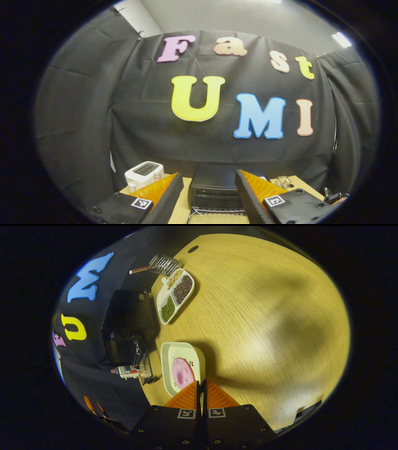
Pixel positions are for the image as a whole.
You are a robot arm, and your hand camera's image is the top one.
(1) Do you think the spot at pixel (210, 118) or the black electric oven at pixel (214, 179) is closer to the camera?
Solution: the black electric oven at pixel (214, 179)
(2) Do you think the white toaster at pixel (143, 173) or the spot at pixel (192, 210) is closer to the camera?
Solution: the spot at pixel (192, 210)
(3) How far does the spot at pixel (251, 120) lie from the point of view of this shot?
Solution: 67.8 cm
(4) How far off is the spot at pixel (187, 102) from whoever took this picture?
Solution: 74.4 cm
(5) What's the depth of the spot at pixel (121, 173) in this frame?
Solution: 72.8 cm
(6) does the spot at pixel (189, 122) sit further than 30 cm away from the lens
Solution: yep
